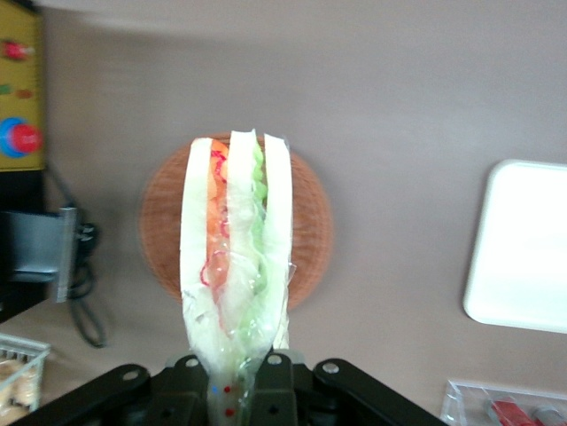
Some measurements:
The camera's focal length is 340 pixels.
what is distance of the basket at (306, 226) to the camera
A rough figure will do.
55 cm
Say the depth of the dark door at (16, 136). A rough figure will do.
Dark door not found
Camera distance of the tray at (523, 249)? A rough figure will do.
55 cm
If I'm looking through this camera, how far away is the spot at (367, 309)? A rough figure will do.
59 cm
